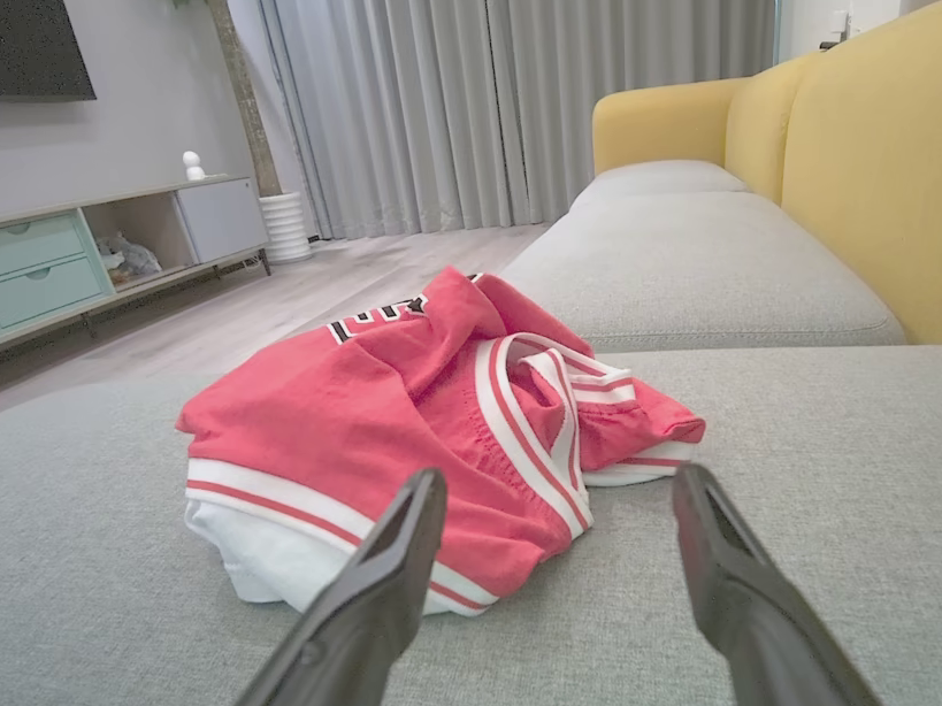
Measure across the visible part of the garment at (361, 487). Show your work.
Physical size ≈ 19.9 cm
Opposite edges: (231, 583), (574, 333)
Size in pixels = √((574 - 231)² + (583 - 333)²) = 424 px
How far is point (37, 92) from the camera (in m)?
2.036
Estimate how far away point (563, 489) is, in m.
0.246
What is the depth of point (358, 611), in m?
0.077
